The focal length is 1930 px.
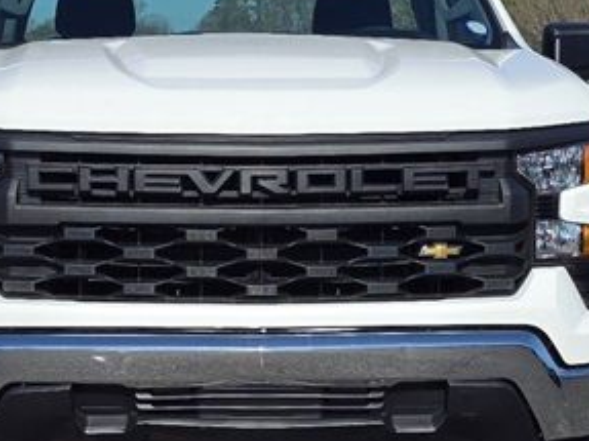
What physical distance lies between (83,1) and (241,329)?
6.77ft

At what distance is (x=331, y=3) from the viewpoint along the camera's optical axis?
6617 millimetres

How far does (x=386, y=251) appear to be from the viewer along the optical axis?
492 cm

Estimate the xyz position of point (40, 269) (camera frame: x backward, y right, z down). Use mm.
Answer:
(-4890, -646, 125)

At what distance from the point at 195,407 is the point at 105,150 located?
2.24 ft

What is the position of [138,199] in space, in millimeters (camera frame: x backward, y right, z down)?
(-4887, -395, -52)

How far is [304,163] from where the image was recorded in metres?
4.90

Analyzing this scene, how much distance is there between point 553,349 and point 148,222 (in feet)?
3.57

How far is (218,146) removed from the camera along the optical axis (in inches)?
191

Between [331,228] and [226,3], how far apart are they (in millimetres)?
1906

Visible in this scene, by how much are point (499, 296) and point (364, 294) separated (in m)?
0.35

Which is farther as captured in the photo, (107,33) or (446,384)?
(107,33)

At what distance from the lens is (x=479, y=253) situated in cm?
496

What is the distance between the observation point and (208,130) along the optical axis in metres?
4.87

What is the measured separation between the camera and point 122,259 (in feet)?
16.0

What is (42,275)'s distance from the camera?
16.0 ft

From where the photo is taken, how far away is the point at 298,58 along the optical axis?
5.48 metres

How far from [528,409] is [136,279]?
41.4 inches

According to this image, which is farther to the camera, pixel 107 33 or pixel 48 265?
pixel 107 33

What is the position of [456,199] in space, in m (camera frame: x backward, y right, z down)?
(-4.96, 0.42, -0.05)

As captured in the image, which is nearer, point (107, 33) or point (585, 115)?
point (585, 115)
